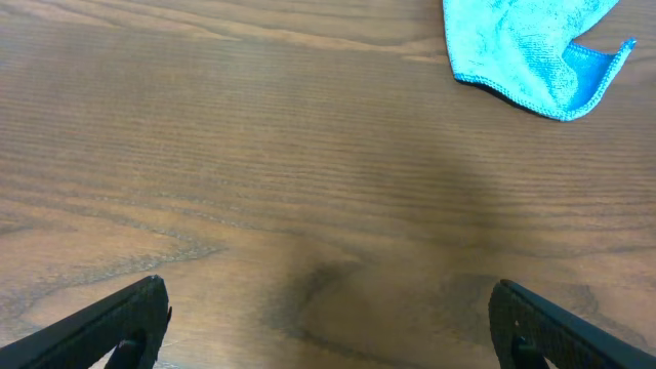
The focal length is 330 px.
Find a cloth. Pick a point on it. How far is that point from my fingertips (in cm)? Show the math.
Where the fingertips would meet: at (324, 305), depth ≈ 9.5 cm
Cloth: at (516, 54), depth ≈ 27.4 cm
Ahead = object depth - fingertip depth = 27.4 - 9.5 = 17.9 cm
Right of the fingertips ≈ 15.9 cm
Down from the fingertips ≈ -14.1 cm
Distance = sqrt(ahead^2 + right^2 + down^2) = sqrt(17.9^2 + 15.9^2 + (-14.1)^2) = 27.8 cm
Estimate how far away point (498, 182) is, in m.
0.224
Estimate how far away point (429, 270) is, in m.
0.191
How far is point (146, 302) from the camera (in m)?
0.085
